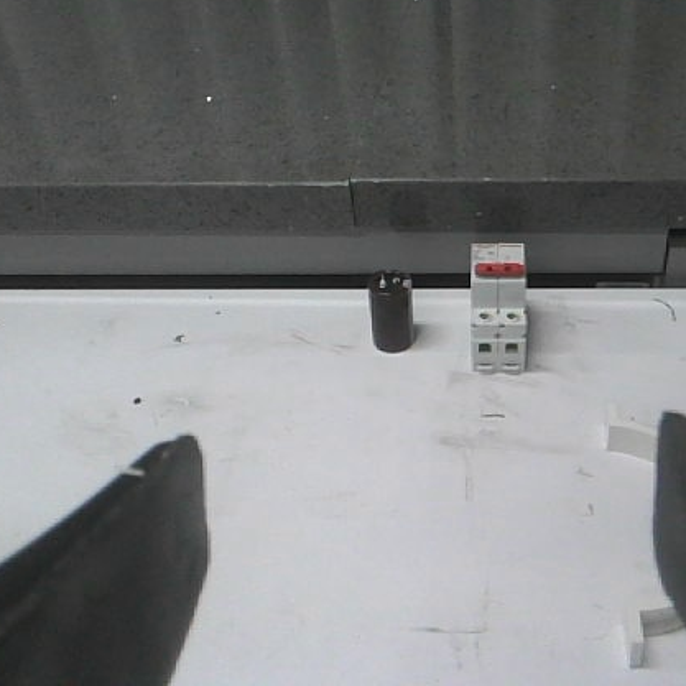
Tell me if the dark cylinder would slide into a 6 centimetres opening without touching the sides. Yes or no?
Yes.

How wide does the hand have to open to take the breaker? Tell me briefly.
Something like 3.5 centimetres.

Give me a length estimate for the dark cylinder. Tell me briefly.
Probably 5.7 centimetres.

From this vantage point, how far off is the dark cylinder? Tell me briefly.
I'd estimate 54.1 centimetres.

What is the real-world size of the breaker at its longest? Tell me briefly.
around 8.4 centimetres

